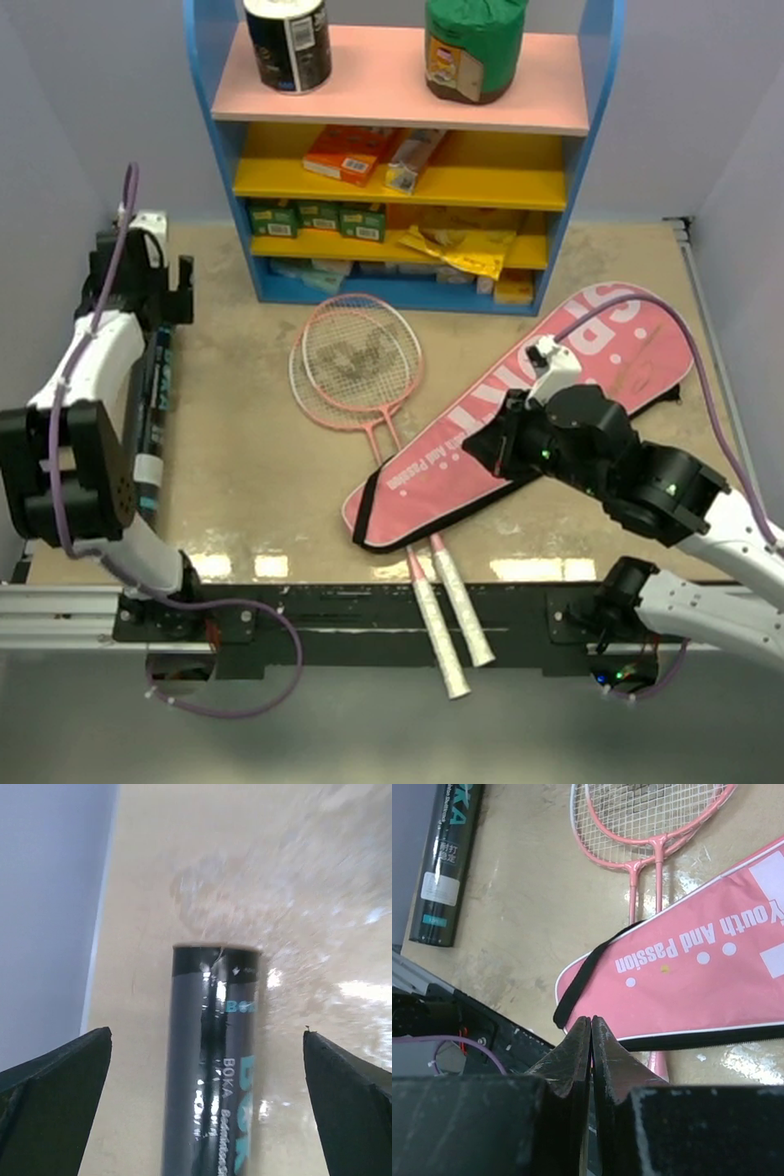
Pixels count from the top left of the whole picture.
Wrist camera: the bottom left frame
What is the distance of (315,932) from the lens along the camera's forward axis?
0.264m

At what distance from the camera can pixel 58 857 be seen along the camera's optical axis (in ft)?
0.998

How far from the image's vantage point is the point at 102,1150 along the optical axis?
31.8cm

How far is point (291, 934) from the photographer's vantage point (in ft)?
0.887

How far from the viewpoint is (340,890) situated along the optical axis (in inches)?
10.21

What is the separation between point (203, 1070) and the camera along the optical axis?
22.4 centimetres

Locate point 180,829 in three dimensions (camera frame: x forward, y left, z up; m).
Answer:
(0.307, 0.014, 0.140)

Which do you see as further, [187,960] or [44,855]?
[44,855]

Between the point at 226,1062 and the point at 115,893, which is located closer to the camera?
the point at 226,1062

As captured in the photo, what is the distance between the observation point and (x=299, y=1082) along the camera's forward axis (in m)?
0.263

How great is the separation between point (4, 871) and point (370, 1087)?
0.929 feet

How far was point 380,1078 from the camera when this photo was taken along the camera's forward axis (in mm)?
86

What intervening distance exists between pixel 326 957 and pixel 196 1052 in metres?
0.131

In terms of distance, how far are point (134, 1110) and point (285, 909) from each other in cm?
22.9

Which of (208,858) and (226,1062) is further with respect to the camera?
(208,858)

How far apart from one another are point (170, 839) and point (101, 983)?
0.153 m

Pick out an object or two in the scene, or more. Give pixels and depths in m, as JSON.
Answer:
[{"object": "tube", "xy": [215, 1064], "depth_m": 0.222}]

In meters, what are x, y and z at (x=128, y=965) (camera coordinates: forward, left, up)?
(0.318, 0.064, 0.014)
